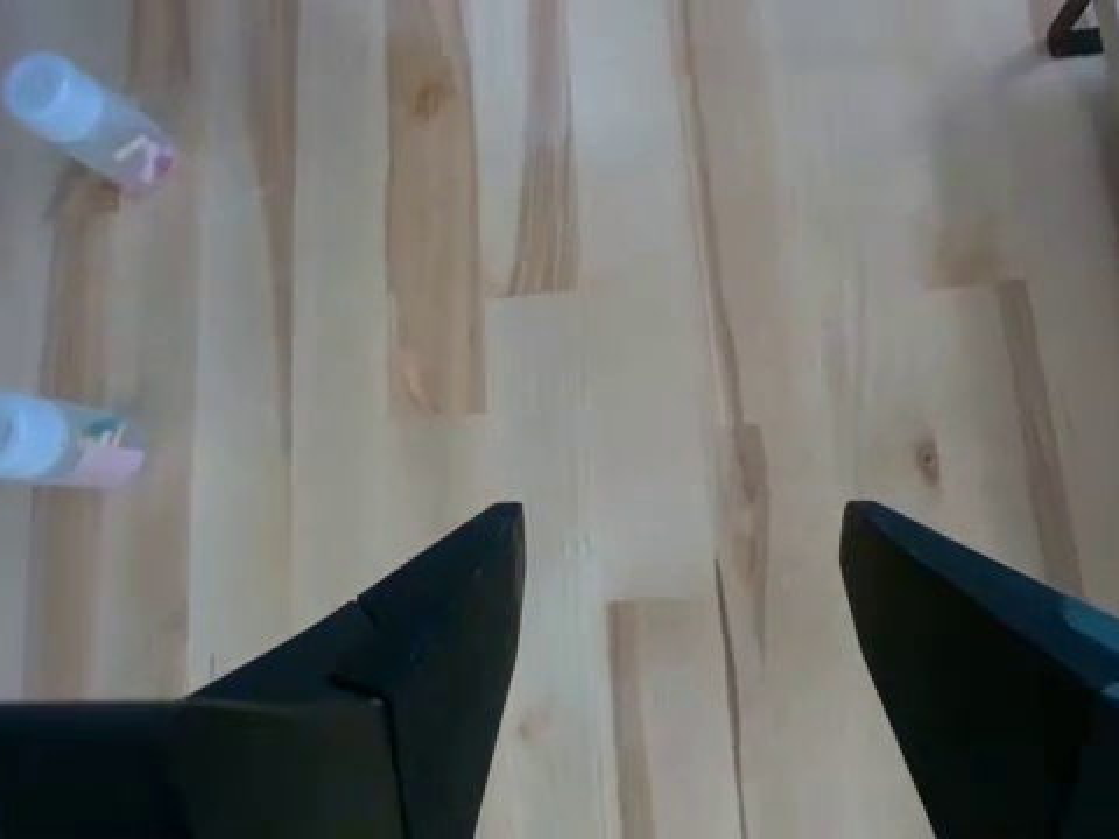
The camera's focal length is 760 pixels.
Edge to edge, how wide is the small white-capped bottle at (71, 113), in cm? 3.1 cm
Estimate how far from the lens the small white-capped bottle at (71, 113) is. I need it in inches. 12.0 in
